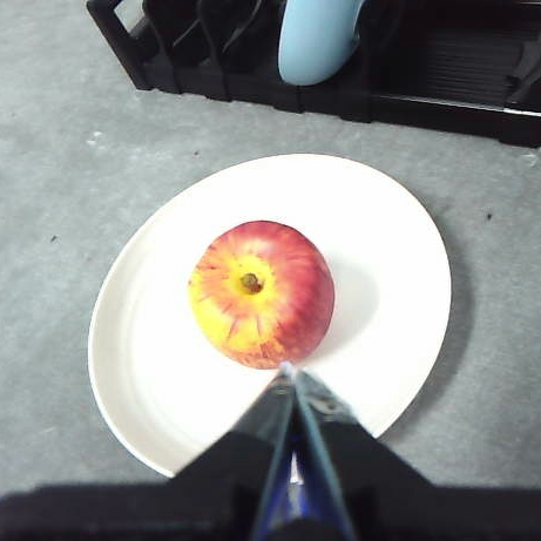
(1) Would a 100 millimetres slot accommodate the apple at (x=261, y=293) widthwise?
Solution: yep
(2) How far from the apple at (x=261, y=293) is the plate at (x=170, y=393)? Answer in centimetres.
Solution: 8.9 centimetres
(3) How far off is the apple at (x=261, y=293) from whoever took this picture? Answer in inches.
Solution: 9.5 inches
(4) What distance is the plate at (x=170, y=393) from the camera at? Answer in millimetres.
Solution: 288 millimetres
